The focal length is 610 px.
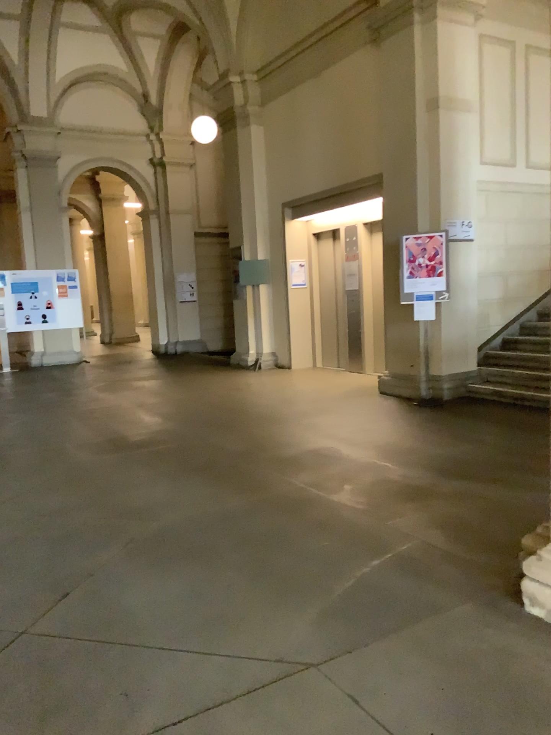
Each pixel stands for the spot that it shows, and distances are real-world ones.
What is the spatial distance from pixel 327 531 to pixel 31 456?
2.81m

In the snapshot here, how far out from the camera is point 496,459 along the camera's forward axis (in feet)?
13.9

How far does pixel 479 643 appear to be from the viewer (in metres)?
2.13

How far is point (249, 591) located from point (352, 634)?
1.75ft

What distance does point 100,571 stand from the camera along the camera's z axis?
2.83 metres

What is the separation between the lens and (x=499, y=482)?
12.3 feet

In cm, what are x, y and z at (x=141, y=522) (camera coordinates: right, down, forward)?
(-75, 92, 342)

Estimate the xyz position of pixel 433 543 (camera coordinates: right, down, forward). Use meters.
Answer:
(0.78, 0.89, 2.97)

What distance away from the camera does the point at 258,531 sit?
3.23 meters

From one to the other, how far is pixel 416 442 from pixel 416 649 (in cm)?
277

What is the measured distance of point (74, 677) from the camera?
205 cm

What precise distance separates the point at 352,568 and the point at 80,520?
65.3 inches

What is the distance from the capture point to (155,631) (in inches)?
90.8

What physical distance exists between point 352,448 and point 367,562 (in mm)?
1953

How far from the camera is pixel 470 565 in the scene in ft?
8.87

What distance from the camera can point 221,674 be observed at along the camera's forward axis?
204 centimetres

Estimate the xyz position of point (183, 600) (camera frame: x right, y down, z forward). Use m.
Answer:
(-0.38, 1.00, 2.54)
